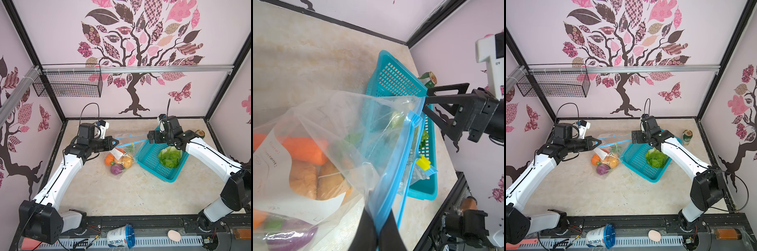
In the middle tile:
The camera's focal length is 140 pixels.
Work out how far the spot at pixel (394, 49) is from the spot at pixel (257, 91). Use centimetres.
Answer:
56.5
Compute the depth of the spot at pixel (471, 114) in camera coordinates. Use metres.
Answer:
0.191
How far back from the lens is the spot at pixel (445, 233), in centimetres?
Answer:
50.8
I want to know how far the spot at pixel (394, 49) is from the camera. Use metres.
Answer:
0.651
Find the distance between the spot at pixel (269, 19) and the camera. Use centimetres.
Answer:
31.7
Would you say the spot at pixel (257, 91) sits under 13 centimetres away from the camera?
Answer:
No
